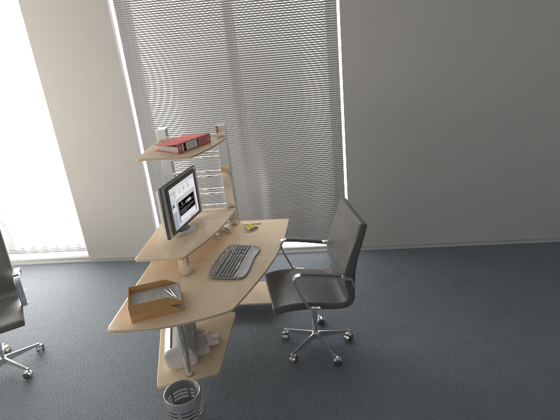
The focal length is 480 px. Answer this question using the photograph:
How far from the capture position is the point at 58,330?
412cm

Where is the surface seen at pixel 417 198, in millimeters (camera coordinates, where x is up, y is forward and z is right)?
(114, 4689, 1330)

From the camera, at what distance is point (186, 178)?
3.53m

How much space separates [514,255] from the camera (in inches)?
179

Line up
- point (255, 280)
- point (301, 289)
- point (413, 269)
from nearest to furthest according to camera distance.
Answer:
point (255, 280), point (301, 289), point (413, 269)

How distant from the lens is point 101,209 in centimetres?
501

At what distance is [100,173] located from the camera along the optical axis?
15.9ft

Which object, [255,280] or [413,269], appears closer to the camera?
[255,280]

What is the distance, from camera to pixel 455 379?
3178 millimetres

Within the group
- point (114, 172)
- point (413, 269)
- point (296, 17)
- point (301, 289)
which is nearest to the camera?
point (301, 289)

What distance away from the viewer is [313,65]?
4353 millimetres

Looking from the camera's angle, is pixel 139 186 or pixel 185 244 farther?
pixel 139 186

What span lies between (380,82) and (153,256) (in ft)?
8.15

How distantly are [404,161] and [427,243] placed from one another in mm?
904

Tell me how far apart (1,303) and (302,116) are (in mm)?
2933

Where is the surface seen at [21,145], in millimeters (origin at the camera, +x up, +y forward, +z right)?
(669, 5007, -2673)

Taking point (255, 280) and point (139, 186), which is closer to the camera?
point (255, 280)

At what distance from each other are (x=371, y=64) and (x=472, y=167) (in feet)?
4.47

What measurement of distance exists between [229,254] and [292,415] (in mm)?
1156

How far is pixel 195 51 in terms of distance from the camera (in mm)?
4384

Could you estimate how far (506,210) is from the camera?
467cm

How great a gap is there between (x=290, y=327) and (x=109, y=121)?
8.52ft

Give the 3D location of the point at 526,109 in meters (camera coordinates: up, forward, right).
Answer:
(0.89, 4.28, 2.18)
